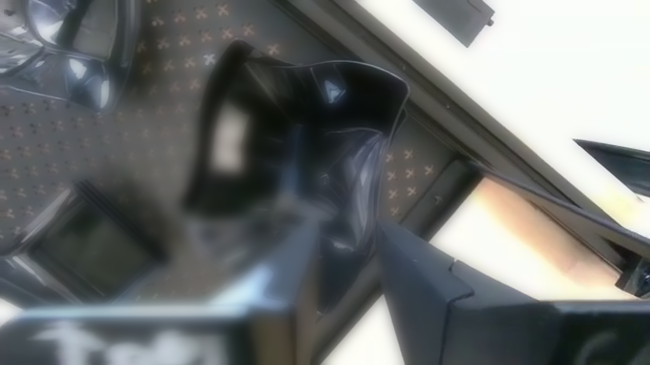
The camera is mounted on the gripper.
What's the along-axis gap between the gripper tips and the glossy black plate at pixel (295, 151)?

Approx. 5.8 centimetres.

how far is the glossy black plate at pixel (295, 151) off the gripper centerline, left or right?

Left: 2.4 centimetres.

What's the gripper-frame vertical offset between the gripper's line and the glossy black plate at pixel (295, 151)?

Up: 1.3 centimetres.

